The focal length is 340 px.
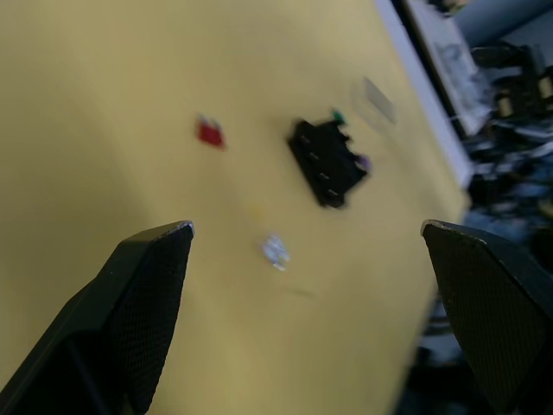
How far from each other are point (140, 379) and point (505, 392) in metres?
0.07

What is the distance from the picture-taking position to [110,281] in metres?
0.06

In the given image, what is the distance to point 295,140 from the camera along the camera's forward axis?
0.27 meters

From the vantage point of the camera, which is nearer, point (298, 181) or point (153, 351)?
point (153, 351)

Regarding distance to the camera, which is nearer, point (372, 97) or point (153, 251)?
point (153, 251)

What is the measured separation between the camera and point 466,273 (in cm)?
7.9

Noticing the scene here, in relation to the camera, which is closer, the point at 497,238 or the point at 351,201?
the point at 497,238

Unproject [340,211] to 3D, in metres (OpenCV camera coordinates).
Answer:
(0.055, 0.005, 0.297)

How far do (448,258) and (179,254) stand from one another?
71 millimetres

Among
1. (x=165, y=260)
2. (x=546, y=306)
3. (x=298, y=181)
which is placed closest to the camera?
(x=546, y=306)

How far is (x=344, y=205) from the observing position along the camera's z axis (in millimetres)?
304

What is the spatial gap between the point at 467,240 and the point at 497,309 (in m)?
0.02

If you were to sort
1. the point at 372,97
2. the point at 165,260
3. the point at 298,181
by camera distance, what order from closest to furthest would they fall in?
1. the point at 165,260
2. the point at 298,181
3. the point at 372,97

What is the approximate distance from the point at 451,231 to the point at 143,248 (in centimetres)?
7.6

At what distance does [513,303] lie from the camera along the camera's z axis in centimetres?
6.3

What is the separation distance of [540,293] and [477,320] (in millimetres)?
17

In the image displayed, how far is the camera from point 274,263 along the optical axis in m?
0.22

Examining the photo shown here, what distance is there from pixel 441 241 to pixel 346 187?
7.05 inches

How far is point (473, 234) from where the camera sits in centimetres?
8.0

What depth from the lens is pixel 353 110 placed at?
396mm

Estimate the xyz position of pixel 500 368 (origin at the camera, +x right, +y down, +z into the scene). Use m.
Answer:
(0.045, 0.033, 0.067)

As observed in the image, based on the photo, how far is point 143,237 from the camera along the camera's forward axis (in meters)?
0.08

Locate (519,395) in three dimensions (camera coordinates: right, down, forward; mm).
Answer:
(46, 36, 63)
